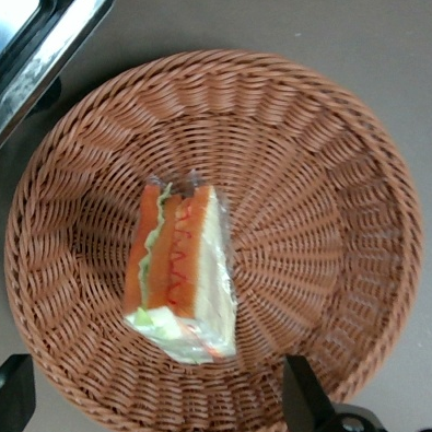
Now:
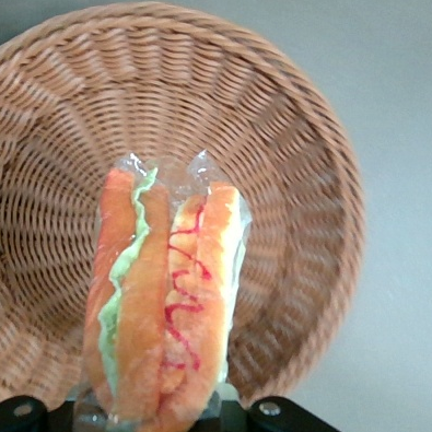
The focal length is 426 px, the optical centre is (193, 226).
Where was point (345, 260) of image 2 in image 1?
[394, 312]
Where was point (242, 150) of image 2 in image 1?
[314, 193]
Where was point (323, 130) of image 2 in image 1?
[398, 193]
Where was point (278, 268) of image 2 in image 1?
[324, 305]
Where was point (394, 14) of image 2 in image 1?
out of view
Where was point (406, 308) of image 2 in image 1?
[430, 358]
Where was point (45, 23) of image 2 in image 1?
[169, 58]
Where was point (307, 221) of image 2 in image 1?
[361, 267]
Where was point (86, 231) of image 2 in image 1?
hidden
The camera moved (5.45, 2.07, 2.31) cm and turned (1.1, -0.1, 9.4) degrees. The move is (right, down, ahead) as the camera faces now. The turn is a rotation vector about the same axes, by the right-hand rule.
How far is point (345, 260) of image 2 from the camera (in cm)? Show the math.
Match in image 1: (394, 312)
Lens distortion: small
Corrected for the turn = (394, 312) rotated by (-1.1, 0.1, -9.4) degrees = (408, 286)
Parallax in x = 408 - 345 = 63 px
Pixels from centre = 408 - 193 = 215 px
Depth = (focal length × move right - pixels from centre × move ahead) / parallax = (426 × 5.45 - 215 × 2.31) / 63 = (2321.7 - 496.65) / 63 = 1825.05 / 63 = 29.0 cm
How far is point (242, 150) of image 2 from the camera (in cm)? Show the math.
Match in image 1: (314, 193)
Lens distortion: small
Corrected for the turn = (314, 193) rotated by (-1.1, 0.1, -9.4) degrees = (308, 182)
Parallax in x = 308 - 242 = 66 px
Pixels from centre = 308 - 193 = 115 px
Depth = (focal length × move right - pixels from centre × move ahead) / parallax = (426 × 5.45 - 115 × 2.31) / 66 = (2321.7 - 265.65) / 66 = 2056.05 / 66 = 31.2 cm
